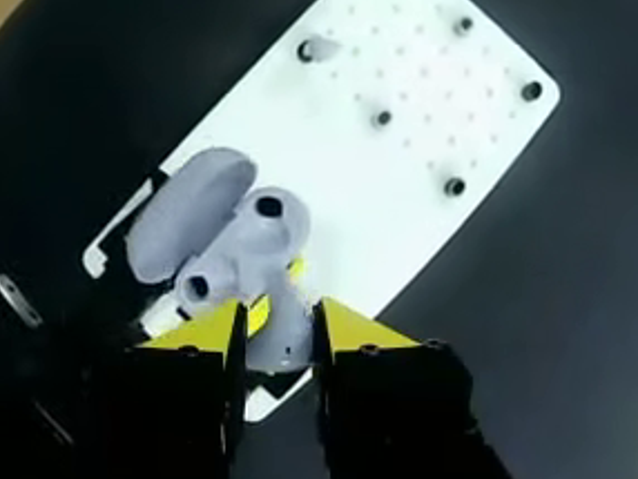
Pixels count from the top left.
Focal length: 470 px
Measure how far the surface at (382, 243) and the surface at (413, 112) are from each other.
Around 8.1 centimeters.
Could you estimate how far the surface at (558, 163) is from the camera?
The surface at (558, 163) sits about 28.3 centimeters away.
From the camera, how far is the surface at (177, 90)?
Maybe 28.0 centimeters.
